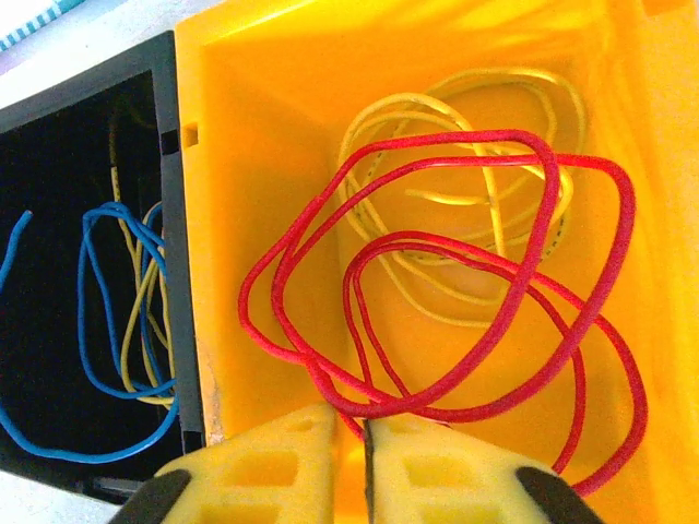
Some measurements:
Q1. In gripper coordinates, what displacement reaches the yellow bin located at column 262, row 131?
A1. left 29 millimetres; up 49 millimetres; forward 78 millimetres

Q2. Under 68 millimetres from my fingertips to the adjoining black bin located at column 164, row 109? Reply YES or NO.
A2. NO

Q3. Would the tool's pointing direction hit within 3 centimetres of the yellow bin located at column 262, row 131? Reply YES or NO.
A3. NO

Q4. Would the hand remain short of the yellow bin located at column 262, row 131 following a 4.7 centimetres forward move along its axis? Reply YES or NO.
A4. YES

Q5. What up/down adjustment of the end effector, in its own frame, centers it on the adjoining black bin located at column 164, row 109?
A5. up 57 millimetres

